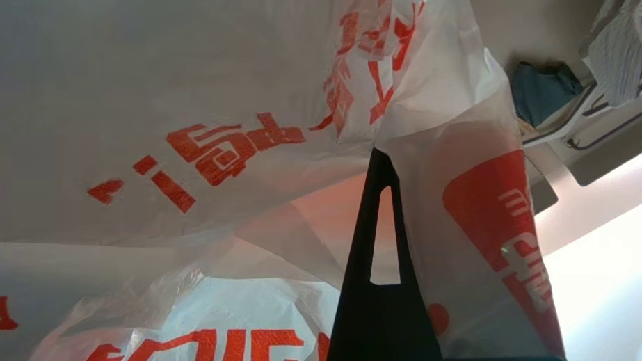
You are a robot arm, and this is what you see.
From the lens, the surface at (x=594, y=195) is about 1.28 m away.
The distance separating the surface at (x=639, y=229) and the surface at (x=567, y=95) is roughly 0.59 m.
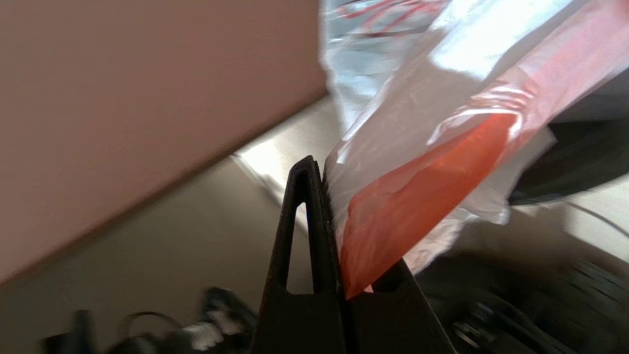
From the lens, the surface at (x=283, y=71) is about 0.68 m away.
The distance separating the surface at (x=283, y=71) and the surface at (x=174, y=37) is roughly 0.21 m.
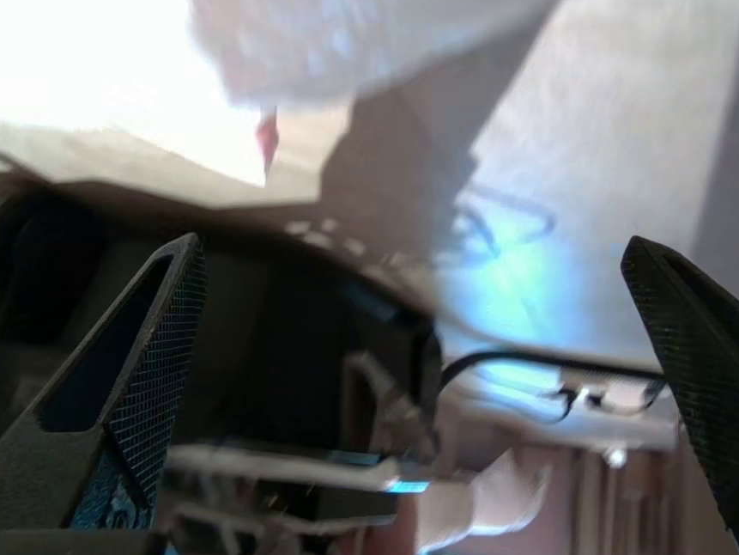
From the lens, the surface at (x=236, y=525) is about 0.54 m away.
The distance separating the surface at (x=299, y=106) and the surface at (x=236, y=525) is roughly 0.40 m.
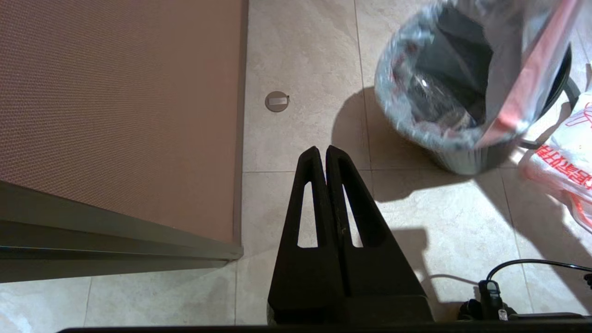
From the lens, the surface at (x=135, y=33) is about 0.27 m away.
The distance separating the surface at (x=76, y=94) and the surface at (x=519, y=285) is roughly 0.82 m.
